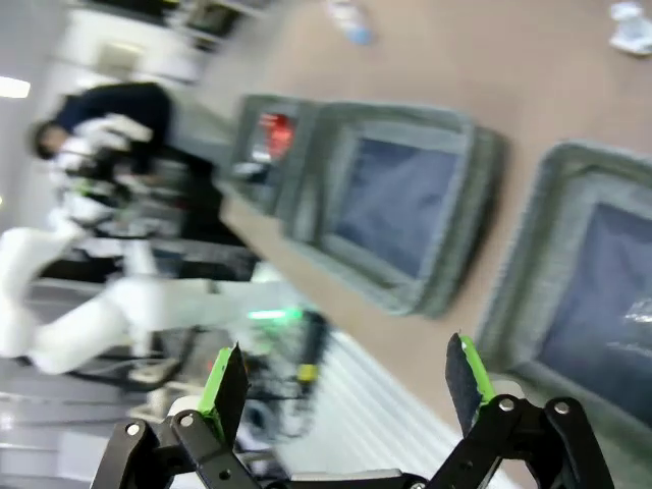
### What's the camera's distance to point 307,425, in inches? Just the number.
32.1

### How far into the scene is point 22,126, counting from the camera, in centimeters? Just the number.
370.7

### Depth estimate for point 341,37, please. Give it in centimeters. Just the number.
65.4

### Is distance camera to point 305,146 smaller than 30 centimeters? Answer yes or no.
No.

